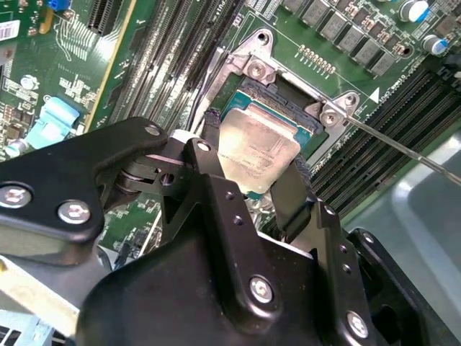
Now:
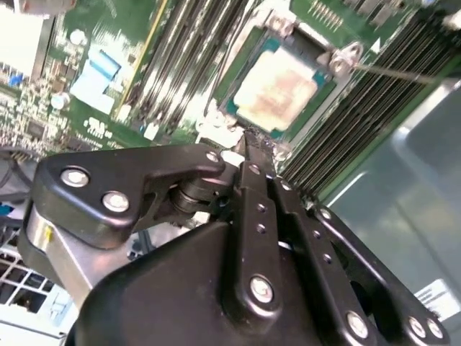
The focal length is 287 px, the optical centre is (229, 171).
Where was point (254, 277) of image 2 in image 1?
on the gripper
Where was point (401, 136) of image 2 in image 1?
[402, 193]
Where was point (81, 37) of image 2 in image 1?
[33, 83]
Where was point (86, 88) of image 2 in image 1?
[43, 137]
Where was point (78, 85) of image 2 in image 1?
[34, 133]
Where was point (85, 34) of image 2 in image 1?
[37, 80]
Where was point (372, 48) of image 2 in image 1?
[370, 98]
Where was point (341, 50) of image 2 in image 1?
[334, 99]
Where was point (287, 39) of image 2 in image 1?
[270, 87]
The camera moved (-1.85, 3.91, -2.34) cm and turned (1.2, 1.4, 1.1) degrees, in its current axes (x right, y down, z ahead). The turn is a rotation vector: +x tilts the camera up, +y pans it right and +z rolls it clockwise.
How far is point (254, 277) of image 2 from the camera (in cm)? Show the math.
Match in image 1: it moves with the camera, so can't triangulate
Depth by eye ≈ 6.4 cm
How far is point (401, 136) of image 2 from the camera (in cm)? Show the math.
Match in image 1: (402, 193)
Lens distortion: small
Corrected for the turn = (402, 193) rotated by (-1.2, -1.4, -1.1) degrees = (393, 195)
Disparity in y = 195 - 136 = 59 px
Pixels from centre = 195 - 171 = 24 px
Depth = (focal length · move down - pixels from centre · move ahead) / disparity = (287 · 3.91 - 24 · (-2.34)) / 59 = (1122.17 - (-56.16)) / 59 = 1178.33 / 59 = 20.0 cm
